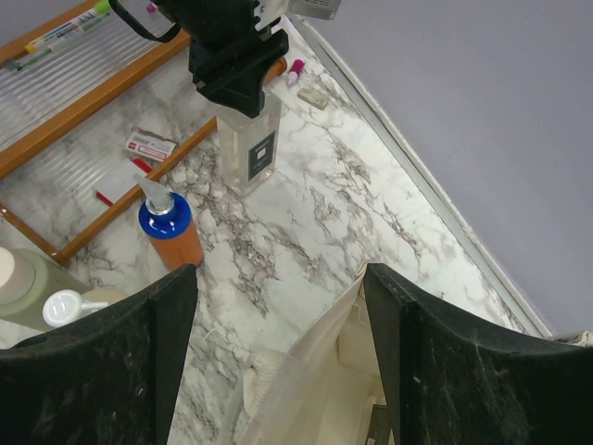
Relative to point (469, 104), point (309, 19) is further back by 25.1cm.
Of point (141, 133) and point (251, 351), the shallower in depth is point (251, 351).
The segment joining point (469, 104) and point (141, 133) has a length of 49.3cm.
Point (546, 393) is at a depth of 4.9cm.
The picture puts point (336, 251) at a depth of 54.8cm.
